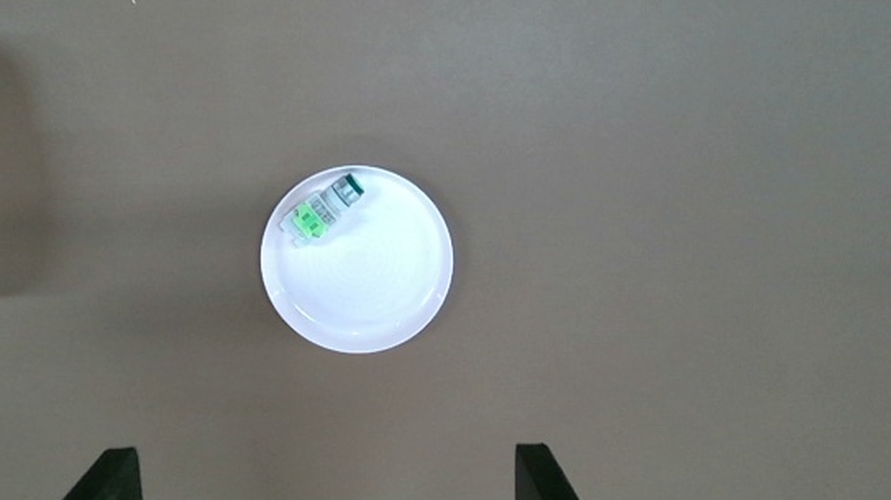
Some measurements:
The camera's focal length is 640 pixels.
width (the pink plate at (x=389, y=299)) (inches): 7.3
